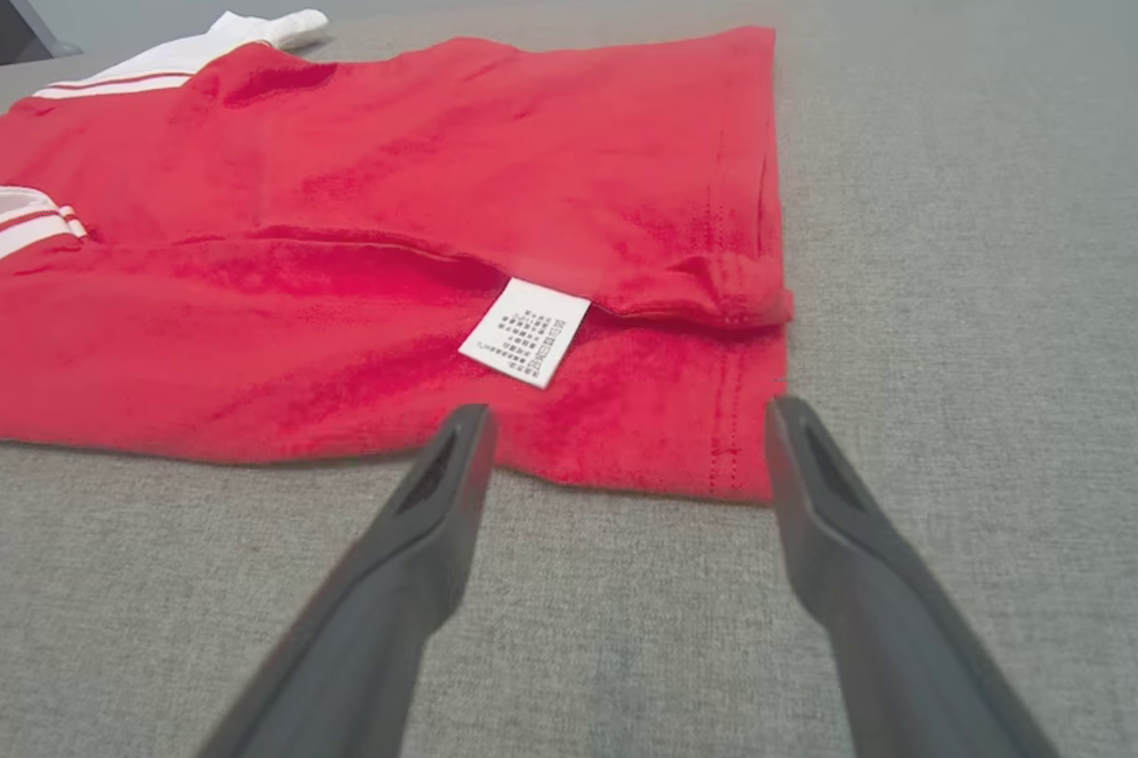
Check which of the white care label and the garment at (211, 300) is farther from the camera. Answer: garment
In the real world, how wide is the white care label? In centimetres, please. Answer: 2.6
